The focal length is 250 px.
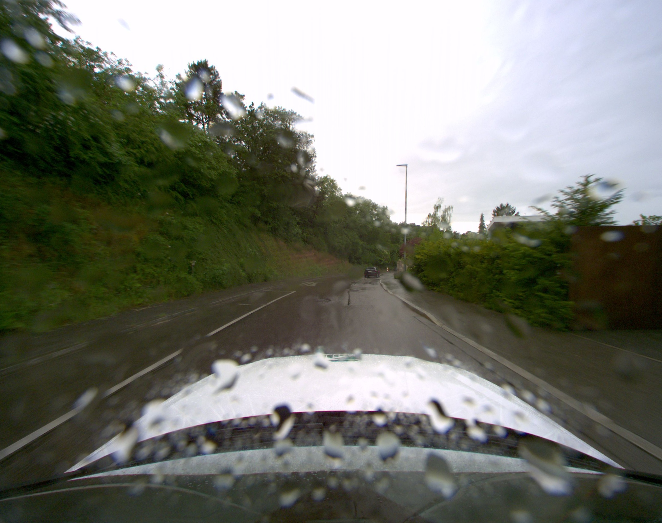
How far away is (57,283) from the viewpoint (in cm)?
615

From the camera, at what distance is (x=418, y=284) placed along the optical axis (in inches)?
552

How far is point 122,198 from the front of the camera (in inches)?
338

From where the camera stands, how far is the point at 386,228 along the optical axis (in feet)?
235

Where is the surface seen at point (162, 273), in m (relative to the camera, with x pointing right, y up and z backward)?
(-6.52, -0.50, -9.35)

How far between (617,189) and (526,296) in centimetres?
268

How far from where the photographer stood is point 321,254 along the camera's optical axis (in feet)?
121

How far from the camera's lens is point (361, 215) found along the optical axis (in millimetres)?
61221

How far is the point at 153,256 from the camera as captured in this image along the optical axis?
8.77 m

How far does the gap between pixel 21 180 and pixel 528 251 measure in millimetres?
12376

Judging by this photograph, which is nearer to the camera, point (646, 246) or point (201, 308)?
point (646, 246)

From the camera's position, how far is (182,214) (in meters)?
12.9

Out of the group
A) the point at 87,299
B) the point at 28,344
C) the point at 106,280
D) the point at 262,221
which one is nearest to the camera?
the point at 28,344

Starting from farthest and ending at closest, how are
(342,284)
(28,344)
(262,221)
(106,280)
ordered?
(262,221) > (342,284) > (106,280) > (28,344)

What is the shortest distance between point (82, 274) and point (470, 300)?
1164 cm

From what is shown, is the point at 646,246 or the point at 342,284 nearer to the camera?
the point at 646,246

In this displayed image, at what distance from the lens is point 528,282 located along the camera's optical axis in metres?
5.85

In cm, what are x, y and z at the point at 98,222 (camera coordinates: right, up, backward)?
(-740, 116, -772)

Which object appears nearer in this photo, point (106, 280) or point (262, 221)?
point (106, 280)

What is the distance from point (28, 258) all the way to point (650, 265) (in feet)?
42.4

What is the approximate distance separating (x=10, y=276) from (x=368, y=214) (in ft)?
197

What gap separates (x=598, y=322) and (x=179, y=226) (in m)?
13.2

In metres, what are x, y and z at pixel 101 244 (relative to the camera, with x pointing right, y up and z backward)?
(-7.21, 0.49, -7.61)
